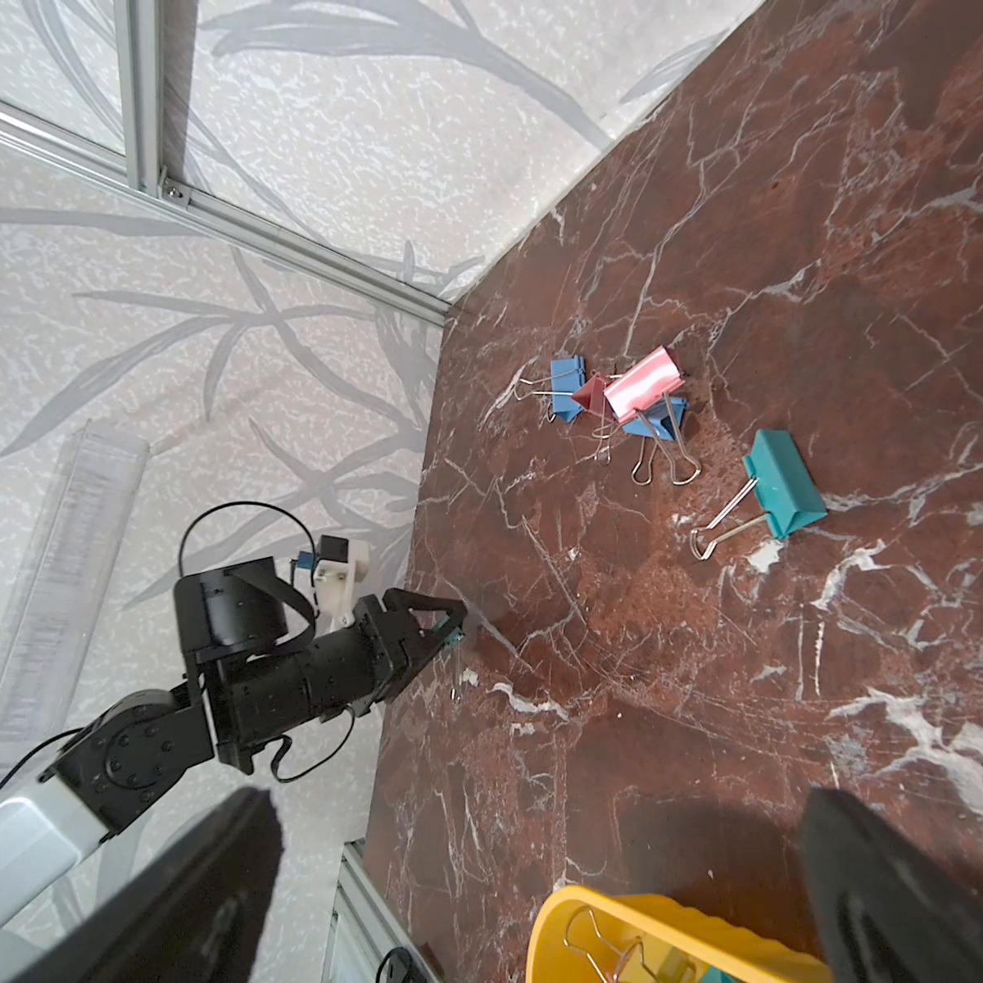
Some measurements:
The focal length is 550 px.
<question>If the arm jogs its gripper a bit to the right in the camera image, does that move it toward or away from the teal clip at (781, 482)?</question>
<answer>Toward.</answer>
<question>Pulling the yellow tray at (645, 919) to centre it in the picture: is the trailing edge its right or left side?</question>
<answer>Right.</answer>
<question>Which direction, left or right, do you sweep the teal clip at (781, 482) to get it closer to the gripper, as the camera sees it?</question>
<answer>Left.</answer>
